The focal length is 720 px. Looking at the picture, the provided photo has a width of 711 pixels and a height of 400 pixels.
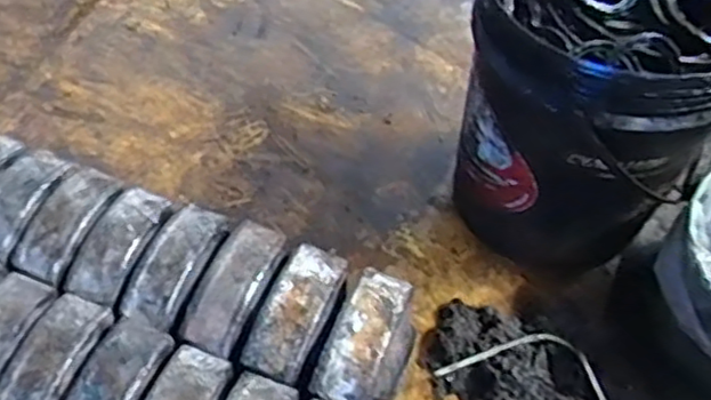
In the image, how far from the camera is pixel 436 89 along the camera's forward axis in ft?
4.369

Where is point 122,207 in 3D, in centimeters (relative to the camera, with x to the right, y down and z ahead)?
(-29.0, 0.9, 86.5)

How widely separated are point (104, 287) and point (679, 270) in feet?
2.196

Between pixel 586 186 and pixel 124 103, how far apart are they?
0.768 meters

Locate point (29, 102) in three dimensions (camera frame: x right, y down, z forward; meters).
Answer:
(-0.584, -0.175, 1.226)

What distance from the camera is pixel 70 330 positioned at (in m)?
0.763

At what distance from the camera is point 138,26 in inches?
53.38

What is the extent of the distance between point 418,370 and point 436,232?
0.237 m

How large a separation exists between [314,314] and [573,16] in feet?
1.545

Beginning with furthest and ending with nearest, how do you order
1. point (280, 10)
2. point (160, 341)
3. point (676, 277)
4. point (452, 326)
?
point (280, 10)
point (452, 326)
point (676, 277)
point (160, 341)

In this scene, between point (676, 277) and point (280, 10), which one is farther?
point (280, 10)

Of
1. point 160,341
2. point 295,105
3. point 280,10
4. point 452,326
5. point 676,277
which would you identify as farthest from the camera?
point 280,10

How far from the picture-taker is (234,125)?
122.6 centimetres

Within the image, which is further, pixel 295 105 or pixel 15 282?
pixel 295 105

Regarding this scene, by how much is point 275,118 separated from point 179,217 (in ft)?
1.353

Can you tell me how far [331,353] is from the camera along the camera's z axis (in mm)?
767

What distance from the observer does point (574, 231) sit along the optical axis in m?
1.004

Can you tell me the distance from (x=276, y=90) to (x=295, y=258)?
0.523m

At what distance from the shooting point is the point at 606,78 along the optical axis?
2.502 ft

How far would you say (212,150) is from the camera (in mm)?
1186

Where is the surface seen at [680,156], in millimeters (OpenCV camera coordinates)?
(371, -50, 892)

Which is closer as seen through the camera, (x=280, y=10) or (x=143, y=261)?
(x=143, y=261)

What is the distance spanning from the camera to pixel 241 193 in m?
1.129
